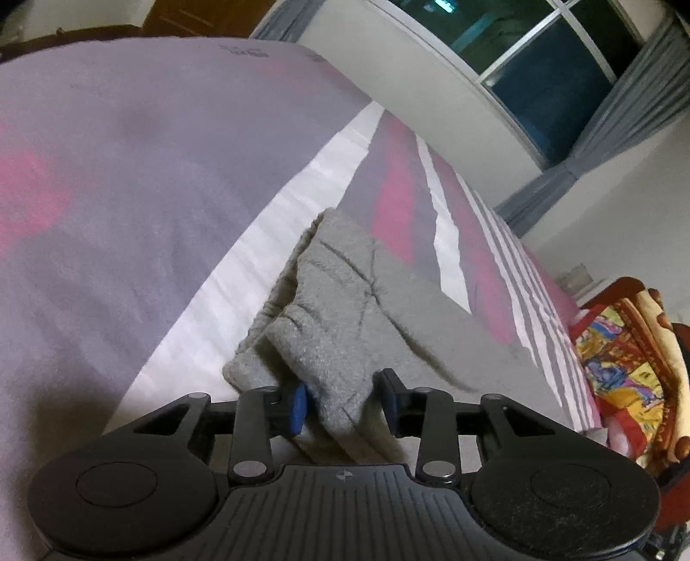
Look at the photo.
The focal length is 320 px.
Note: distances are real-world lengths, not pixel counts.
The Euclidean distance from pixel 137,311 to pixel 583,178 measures 2535 millimeters.
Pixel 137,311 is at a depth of 119 millimeters.
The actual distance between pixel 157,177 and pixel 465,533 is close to 215 millimeters.
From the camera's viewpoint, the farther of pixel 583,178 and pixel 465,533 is pixel 583,178.
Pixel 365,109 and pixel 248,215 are 682 millimeters apart.
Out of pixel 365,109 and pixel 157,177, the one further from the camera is pixel 365,109.
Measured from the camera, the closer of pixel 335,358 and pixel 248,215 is pixel 335,358.
